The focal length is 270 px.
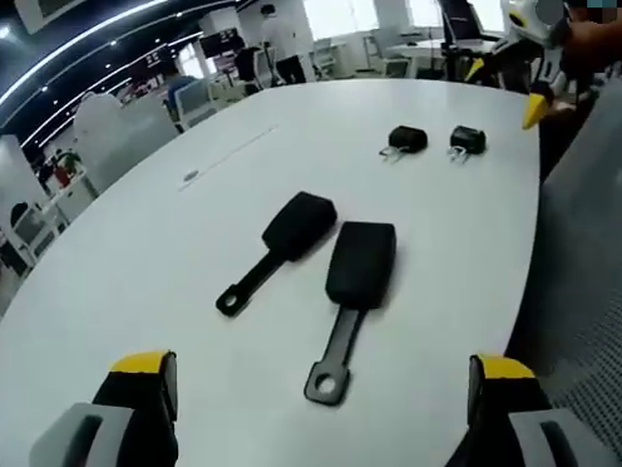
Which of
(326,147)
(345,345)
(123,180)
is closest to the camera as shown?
(345,345)

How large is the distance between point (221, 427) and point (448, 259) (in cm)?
24.0

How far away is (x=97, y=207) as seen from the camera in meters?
0.592

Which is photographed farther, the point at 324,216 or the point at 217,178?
the point at 217,178

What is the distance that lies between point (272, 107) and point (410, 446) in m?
0.817

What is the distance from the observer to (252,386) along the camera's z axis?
0.181 meters

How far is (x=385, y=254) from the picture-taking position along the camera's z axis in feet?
0.675

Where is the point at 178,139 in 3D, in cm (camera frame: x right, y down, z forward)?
(-45.5, -31.6, 78.9)

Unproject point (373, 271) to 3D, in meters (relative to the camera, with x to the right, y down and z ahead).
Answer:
(0.048, 0.030, 0.200)

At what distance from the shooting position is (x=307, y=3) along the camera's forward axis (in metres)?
3.455

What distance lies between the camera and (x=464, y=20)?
58.6 centimetres

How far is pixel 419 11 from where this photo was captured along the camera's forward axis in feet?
8.662

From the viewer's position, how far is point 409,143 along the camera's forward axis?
0.354 m

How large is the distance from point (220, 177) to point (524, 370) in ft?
1.578

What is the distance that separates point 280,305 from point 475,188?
257mm

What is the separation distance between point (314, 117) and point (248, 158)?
0.193 m

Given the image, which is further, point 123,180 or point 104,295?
point 123,180

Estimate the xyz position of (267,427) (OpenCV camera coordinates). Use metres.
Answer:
(-0.032, 0.141, 0.154)

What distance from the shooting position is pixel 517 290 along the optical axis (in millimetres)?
173

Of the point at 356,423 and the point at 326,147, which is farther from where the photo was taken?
the point at 326,147

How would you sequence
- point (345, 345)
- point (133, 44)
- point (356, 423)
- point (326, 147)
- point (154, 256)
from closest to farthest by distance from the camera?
point (356, 423) < point (345, 345) < point (154, 256) < point (326, 147) < point (133, 44)

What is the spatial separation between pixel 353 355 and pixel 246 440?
4.15 inches

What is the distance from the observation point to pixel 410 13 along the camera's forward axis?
2722 mm
